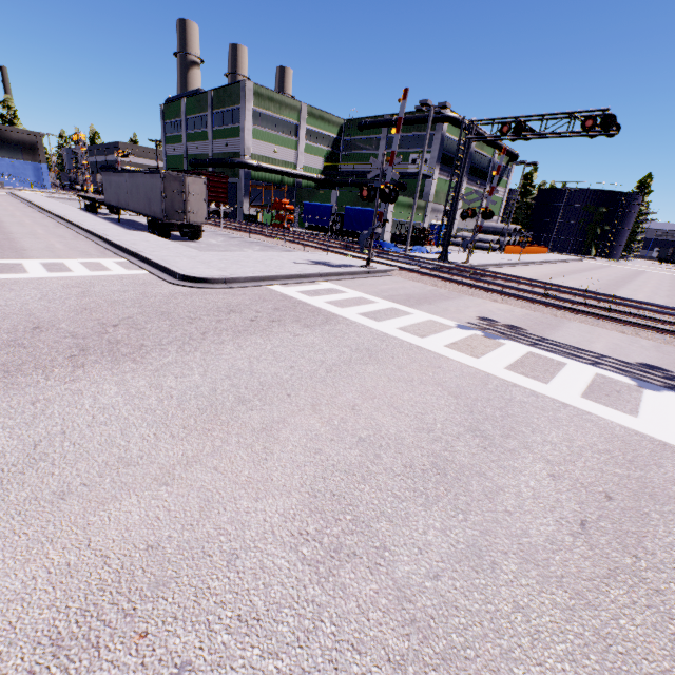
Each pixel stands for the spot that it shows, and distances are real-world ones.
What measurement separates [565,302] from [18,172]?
318 feet

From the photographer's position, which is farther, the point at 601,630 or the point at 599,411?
the point at 599,411

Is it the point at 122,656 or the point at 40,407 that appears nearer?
the point at 122,656

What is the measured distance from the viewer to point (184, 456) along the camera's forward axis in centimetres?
370

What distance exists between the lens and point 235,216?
44.1 m

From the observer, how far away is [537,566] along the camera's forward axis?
9.66ft

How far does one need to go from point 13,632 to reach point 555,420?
6.40 meters

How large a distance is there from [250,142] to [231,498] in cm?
4494

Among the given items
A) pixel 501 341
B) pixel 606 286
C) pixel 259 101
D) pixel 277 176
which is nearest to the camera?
pixel 501 341

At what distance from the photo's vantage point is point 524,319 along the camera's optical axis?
1161cm

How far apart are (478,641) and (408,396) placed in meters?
3.41

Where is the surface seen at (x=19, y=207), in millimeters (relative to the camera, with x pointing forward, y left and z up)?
(29016, 27338, 11198)

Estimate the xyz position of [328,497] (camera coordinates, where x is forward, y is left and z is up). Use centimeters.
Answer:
(340, 9, -161)

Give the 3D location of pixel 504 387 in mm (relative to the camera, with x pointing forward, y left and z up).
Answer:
(6277, -3109, -932)

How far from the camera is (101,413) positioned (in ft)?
13.8

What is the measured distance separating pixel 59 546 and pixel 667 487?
6383 millimetres

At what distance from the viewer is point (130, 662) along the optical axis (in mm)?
2041

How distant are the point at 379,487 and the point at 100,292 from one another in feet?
29.5

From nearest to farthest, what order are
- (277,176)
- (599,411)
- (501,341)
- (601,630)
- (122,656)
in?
(122,656) → (601,630) → (599,411) → (501,341) → (277,176)

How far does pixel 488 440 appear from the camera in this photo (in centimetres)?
464

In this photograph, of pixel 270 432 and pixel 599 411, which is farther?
pixel 599 411

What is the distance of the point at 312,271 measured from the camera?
13953 millimetres

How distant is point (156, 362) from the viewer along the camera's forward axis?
5.65 m
